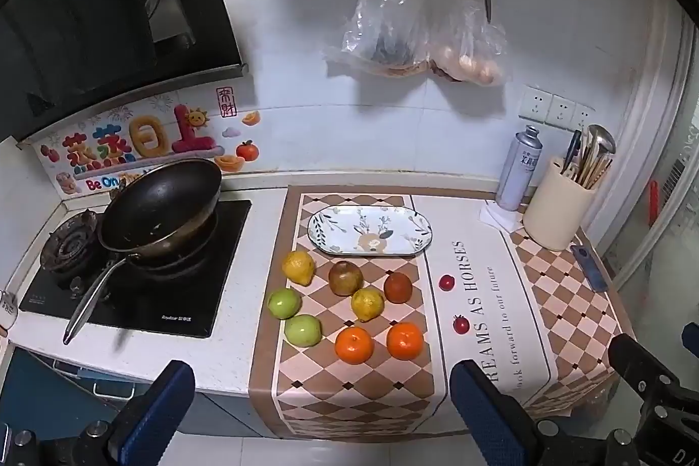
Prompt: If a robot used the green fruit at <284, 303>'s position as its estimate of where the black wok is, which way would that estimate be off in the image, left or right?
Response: right

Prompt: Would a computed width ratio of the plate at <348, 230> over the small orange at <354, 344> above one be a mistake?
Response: no

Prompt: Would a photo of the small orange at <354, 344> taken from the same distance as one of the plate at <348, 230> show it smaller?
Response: yes

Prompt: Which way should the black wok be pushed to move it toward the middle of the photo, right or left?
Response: right

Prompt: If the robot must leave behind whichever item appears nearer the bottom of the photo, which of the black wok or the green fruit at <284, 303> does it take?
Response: the black wok

